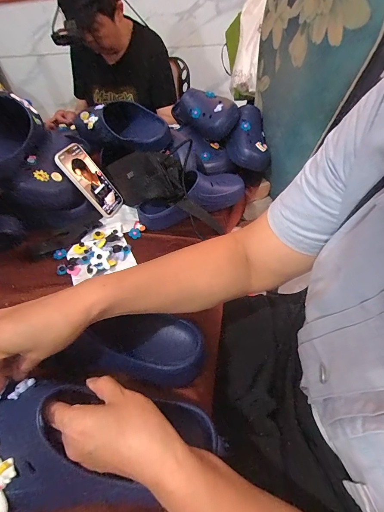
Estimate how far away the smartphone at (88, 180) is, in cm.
61.9
